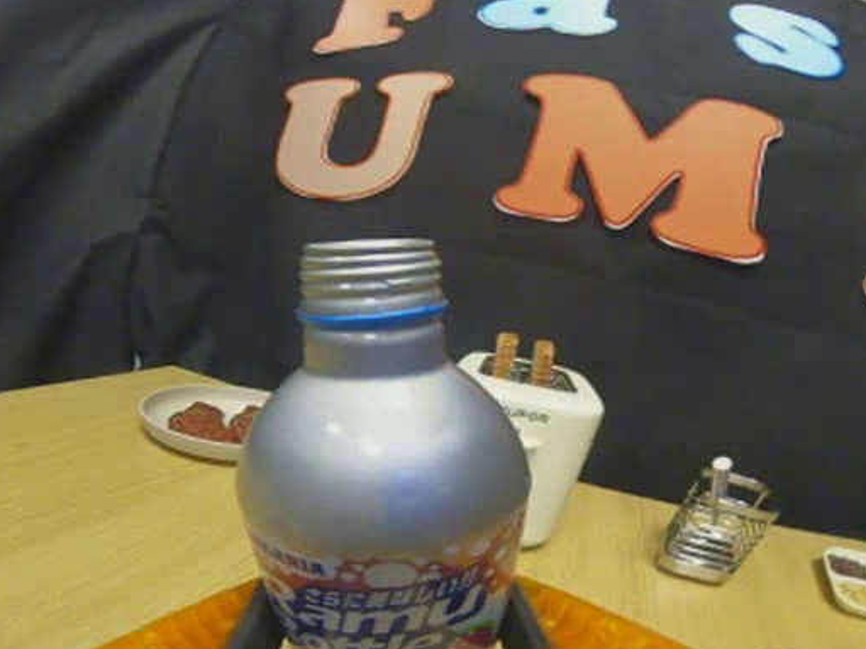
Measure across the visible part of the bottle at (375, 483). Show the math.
Real size ≈ 5.9 cm
Edge pixels: (242, 459), (526, 512)
Size in the image = √((526 − 242)² + (512 − 459)²) = 289 px
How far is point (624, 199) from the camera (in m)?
0.654
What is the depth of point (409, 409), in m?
0.103
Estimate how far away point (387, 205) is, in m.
0.824
